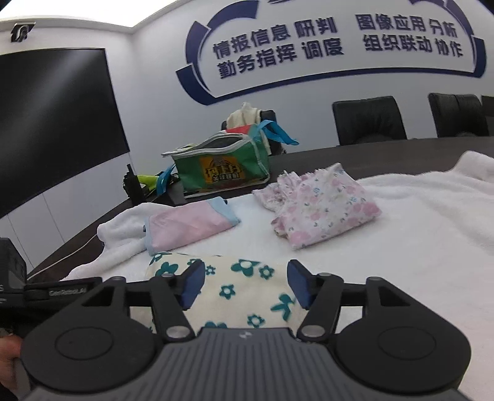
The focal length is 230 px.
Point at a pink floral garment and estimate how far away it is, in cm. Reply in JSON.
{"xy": [324, 210], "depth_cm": 32.9}
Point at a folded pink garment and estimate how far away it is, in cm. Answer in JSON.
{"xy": [188, 228], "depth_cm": 42.6}
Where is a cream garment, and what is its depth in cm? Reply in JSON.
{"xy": [244, 290], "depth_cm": 19.4}
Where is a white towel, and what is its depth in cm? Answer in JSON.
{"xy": [417, 247], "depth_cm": 24.3}
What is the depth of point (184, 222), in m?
0.44
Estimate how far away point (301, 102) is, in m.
2.19
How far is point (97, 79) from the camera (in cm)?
177.6
